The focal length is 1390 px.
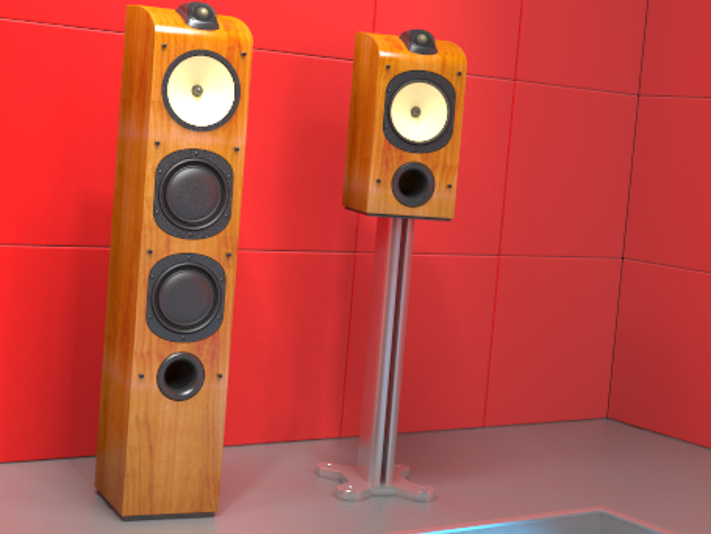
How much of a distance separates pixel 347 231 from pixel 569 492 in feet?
2.92

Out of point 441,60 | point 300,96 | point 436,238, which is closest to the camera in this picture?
point 441,60

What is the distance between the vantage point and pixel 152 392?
2797 mm

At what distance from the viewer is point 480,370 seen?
3963 millimetres

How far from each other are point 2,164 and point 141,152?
49 centimetres

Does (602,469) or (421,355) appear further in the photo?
(421,355)

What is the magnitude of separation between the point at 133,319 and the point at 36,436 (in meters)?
0.61

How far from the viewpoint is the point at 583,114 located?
160 inches

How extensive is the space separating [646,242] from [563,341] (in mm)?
390

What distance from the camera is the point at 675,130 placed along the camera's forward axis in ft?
13.3

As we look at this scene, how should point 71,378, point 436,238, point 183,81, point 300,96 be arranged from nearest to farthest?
point 183,81 → point 71,378 → point 300,96 → point 436,238

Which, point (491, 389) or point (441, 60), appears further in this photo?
point (491, 389)

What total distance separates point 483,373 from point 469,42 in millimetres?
942

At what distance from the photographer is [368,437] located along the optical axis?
3195 mm

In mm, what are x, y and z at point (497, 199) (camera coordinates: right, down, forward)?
(404, -193, 3919)

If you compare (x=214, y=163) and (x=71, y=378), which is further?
(x=71, y=378)

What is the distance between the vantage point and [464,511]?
3082 mm

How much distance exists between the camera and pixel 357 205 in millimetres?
3124

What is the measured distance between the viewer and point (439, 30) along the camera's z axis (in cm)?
373

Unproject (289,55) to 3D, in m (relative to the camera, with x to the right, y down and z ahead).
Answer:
(-0.16, -0.53, 3.48)

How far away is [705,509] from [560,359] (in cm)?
95

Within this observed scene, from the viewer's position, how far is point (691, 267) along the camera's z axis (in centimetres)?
400

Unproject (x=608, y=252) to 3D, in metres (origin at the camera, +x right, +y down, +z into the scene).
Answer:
(0.77, -0.05, 4.20)
